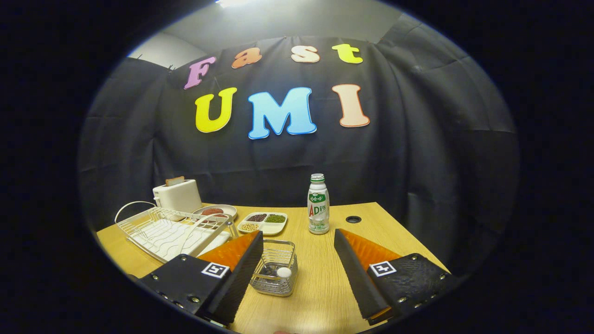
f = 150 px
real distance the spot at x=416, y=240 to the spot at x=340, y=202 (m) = 0.489
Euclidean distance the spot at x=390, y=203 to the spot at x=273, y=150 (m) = 0.718
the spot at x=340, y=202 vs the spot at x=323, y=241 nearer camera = spot at x=323, y=241
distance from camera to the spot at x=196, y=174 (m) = 0.768
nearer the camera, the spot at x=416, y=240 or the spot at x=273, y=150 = spot at x=416, y=240
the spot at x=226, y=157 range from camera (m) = 0.750
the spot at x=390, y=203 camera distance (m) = 0.737
